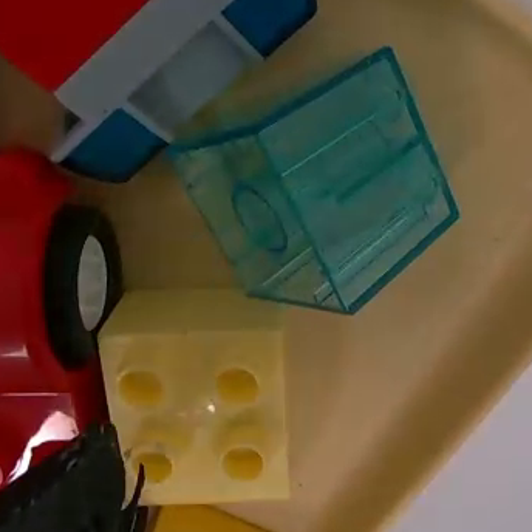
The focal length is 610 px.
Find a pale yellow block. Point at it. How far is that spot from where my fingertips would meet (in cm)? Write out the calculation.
Where the fingertips would meet: pixel (330, 457), depth ≈ 9.5 cm
Pale yellow block: pixel (192, 359), depth ≈ 10.5 cm
Ahead = object depth − fingertip depth = 10.5 − 9.5 = 1.0 cm
Right of the fingertips ≈ -2.4 cm
Down from the fingertips ≈ -1.3 cm
Distance = √(ahead² + right² + down²) = √(1.0² + (-2.4)² + (-1.3)²) = 2.9 cm
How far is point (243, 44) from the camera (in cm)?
9.3
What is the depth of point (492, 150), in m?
0.113
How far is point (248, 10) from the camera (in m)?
0.090
